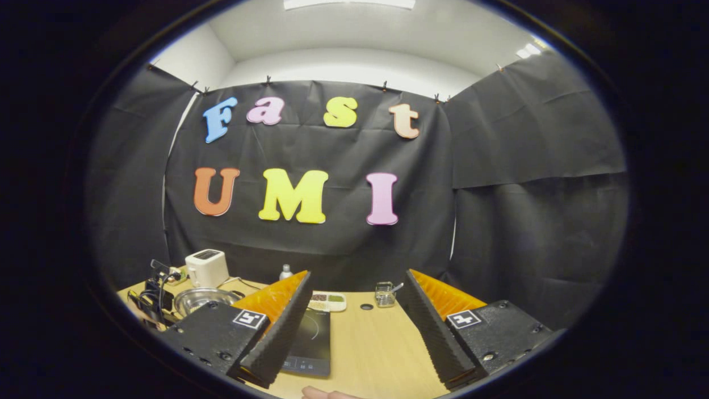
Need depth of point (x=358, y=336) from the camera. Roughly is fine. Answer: 41 cm
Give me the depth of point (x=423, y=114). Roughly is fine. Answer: 107 cm
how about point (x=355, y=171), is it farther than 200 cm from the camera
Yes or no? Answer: no
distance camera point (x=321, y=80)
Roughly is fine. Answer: 107 cm
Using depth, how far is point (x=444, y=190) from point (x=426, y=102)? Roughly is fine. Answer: 78 cm
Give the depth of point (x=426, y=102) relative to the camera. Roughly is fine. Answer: 110 cm
